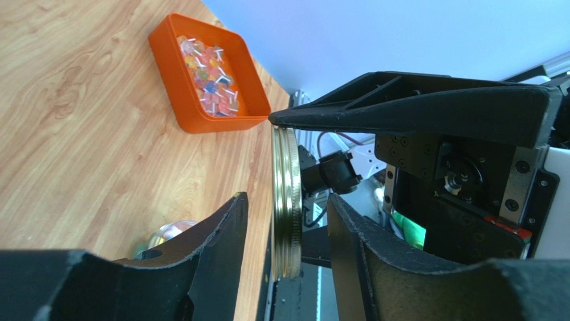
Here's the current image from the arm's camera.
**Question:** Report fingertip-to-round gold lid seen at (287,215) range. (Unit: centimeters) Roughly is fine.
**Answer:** Around 3 cm, I'd say.

